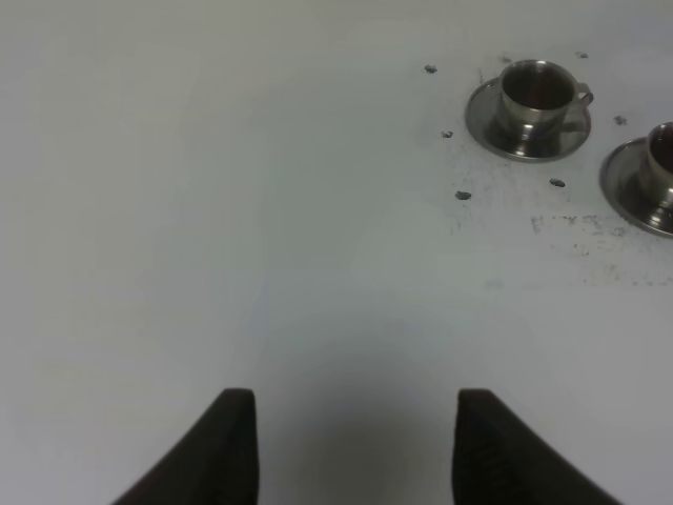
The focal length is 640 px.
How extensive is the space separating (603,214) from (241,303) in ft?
0.87

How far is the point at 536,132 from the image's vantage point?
482 millimetres

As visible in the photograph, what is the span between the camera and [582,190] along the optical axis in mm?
477

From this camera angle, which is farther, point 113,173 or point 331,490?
point 113,173

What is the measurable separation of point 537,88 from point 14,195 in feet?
1.30

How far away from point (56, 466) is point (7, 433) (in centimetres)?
3.8

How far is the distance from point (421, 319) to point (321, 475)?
11.7 cm

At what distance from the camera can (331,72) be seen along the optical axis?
547mm

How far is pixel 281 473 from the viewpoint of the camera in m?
0.36

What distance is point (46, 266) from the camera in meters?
0.44

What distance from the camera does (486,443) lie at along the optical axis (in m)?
0.10

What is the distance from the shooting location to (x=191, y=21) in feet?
1.91

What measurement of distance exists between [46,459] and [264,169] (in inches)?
9.55

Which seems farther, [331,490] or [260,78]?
[260,78]

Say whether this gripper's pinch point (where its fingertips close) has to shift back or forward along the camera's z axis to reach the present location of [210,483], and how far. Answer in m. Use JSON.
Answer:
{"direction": "back", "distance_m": 0.036}

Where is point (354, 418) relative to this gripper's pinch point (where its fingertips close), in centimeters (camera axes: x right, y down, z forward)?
(0.4, 6.6, 25.5)

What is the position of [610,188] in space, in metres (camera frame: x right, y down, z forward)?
(0.198, -0.050, 0.475)

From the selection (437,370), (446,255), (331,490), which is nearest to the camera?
(331,490)

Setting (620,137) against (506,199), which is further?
(620,137)

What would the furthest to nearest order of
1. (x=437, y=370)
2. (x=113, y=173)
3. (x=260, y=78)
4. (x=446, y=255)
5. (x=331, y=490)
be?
(x=260, y=78) → (x=113, y=173) → (x=446, y=255) → (x=437, y=370) → (x=331, y=490)

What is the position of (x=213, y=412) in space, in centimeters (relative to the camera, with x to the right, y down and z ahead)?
(-2.1, 2.6, 10.5)

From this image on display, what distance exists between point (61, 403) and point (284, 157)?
23.2 centimetres

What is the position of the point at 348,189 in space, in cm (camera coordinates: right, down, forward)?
(0.5, -5.0, 47.6)

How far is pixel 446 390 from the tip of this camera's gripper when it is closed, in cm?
27.7

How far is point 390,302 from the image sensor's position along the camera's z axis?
0.42 metres

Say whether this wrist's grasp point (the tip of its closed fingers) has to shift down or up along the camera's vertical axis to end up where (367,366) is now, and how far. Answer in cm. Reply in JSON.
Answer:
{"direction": "down", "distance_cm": 3.9}

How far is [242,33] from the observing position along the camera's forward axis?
1.882ft
